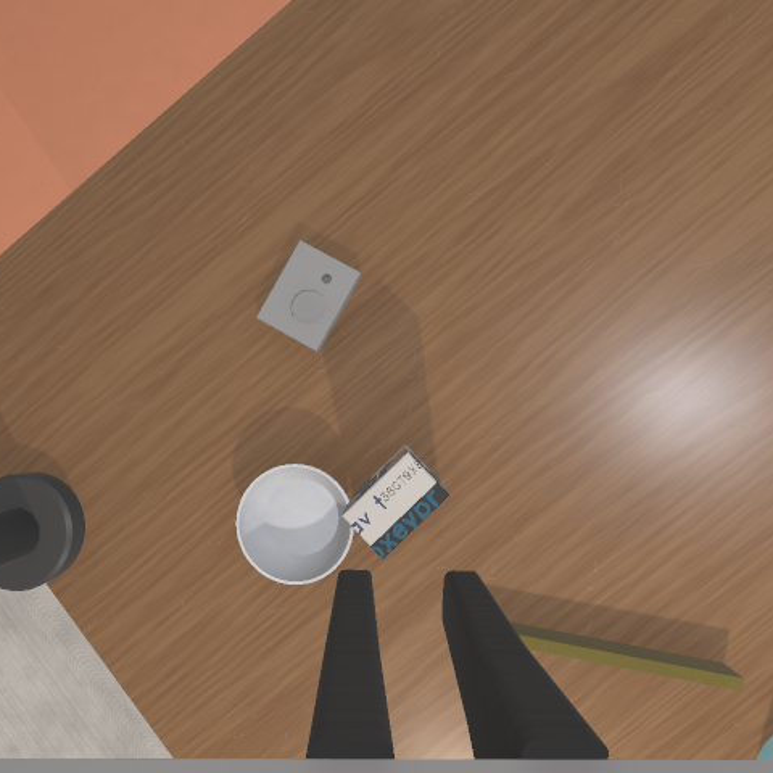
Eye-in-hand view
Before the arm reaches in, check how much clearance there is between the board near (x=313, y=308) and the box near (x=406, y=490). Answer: about 9.8 centimetres
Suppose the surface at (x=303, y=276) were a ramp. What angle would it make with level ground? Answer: about 0 deg
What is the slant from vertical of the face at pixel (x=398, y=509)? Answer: about 90 deg
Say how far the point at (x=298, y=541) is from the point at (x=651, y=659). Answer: about 25.9 centimetres
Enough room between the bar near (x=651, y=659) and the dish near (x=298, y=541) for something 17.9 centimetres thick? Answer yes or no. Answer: no
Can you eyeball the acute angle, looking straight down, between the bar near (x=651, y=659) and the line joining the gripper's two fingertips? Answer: about 8 deg
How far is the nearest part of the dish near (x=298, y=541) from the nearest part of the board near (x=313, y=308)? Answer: about 8.6 centimetres
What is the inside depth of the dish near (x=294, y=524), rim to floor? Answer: about 2.7 centimetres
